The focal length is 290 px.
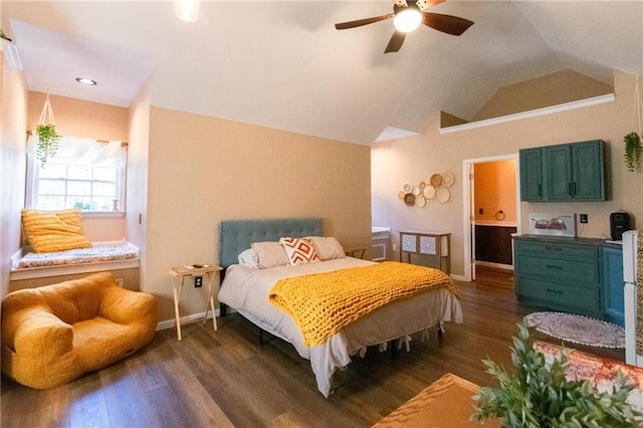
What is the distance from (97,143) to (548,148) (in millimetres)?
6340

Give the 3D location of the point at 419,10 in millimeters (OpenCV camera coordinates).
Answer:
(787, -1635, 2326)

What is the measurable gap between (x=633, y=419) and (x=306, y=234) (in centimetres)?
380

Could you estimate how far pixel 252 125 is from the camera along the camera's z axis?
3.89 m

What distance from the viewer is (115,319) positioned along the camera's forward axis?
2740mm

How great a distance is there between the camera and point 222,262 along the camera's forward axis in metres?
3.58

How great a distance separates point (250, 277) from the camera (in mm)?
2990

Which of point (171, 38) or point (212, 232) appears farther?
point (212, 232)

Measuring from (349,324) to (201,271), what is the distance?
1812 mm

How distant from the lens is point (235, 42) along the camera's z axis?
292 centimetres

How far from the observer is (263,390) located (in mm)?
2123

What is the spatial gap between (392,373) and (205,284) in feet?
7.72

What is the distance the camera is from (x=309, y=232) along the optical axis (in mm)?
4355

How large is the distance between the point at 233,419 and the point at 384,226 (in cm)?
524

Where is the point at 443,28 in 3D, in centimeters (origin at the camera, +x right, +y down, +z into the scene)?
(113, -172, 269)

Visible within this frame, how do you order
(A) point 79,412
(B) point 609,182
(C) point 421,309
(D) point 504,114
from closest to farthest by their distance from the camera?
(A) point 79,412 → (C) point 421,309 → (B) point 609,182 → (D) point 504,114

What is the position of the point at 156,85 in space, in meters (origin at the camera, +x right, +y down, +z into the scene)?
(-1.76, -1.36, 3.08)

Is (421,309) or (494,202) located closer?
(421,309)

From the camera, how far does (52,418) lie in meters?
1.81

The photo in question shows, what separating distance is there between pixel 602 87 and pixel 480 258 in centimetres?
368

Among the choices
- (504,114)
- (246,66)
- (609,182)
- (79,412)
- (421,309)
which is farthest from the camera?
(504,114)

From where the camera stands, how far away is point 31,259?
114 inches

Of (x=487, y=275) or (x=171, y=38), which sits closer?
(x=171, y=38)
